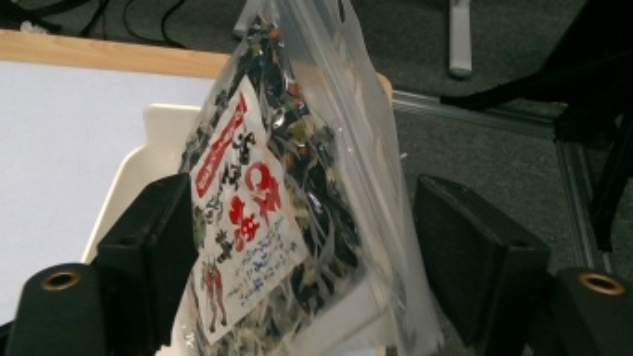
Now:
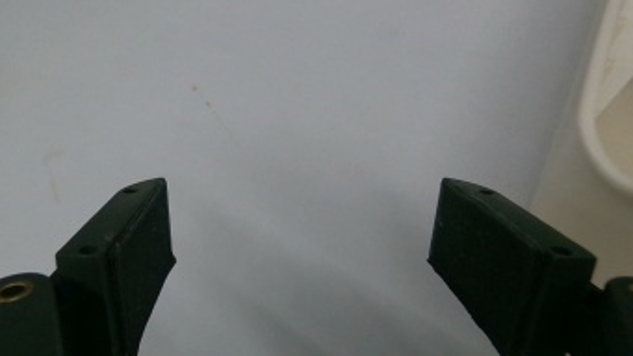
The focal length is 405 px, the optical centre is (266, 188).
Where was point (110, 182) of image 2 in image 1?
out of view
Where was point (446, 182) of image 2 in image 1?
on the gripper
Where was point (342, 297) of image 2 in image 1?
out of view
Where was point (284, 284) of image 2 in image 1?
out of view
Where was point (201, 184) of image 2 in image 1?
out of view
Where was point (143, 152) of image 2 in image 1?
out of view
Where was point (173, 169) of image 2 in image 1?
out of view
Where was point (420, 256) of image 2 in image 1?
out of view
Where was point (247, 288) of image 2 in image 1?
out of view
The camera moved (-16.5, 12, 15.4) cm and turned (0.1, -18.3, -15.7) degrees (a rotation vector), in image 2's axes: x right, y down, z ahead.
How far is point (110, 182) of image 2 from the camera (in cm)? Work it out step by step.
In image 1: out of view, so can't triangulate
Depth ≈ 16.7 cm
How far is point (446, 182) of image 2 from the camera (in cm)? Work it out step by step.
In image 1: it moves with the camera, so can't triangulate
Depth ≈ 9.6 cm
